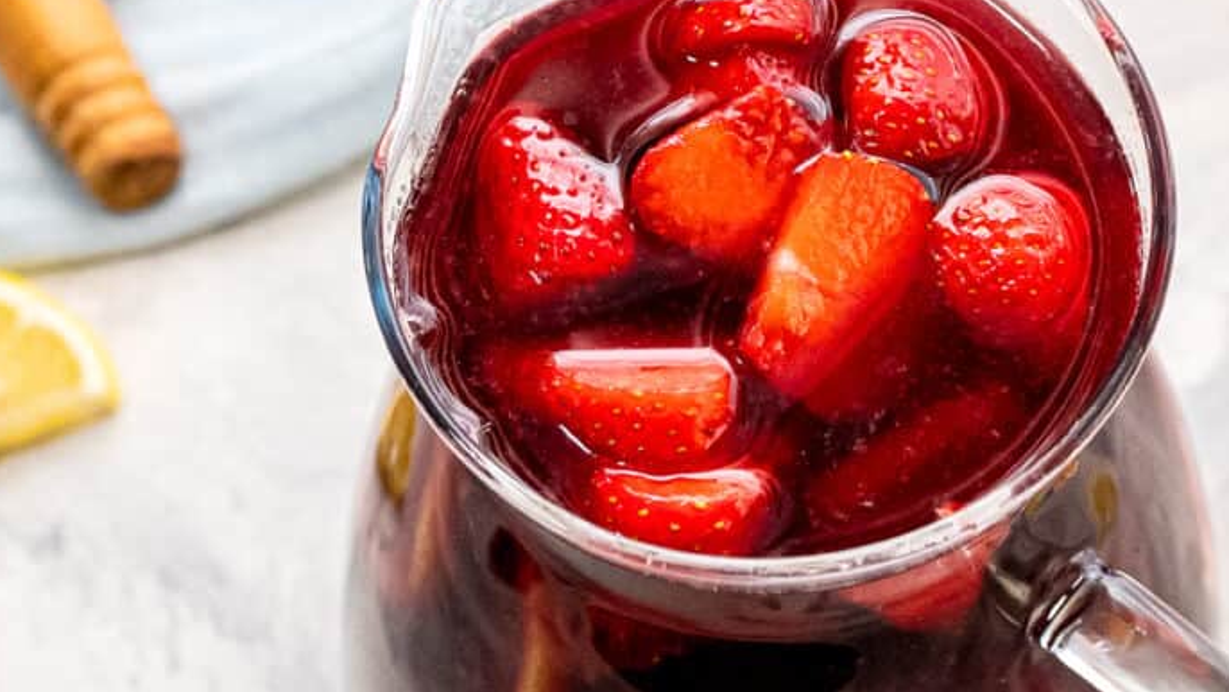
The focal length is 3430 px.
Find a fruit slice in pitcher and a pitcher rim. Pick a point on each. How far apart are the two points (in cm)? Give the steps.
Fruit slice in pitcher: pixel (624, 398), depth ≈ 45.7 cm
Pitcher rim: pixel (830, 560), depth ≈ 43.2 cm
Gap across the image ≈ 3.4 cm
Depth gap = 45.7 - 43.2 = 2.5 cm
Distance = sqrt(gap across the image^2 + depth gap^2) = sqrt(3.4^2 + 2.5^2) = 4.2 cm
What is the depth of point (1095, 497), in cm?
48.1
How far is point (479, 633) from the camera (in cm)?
49.0
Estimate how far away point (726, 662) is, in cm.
46.5
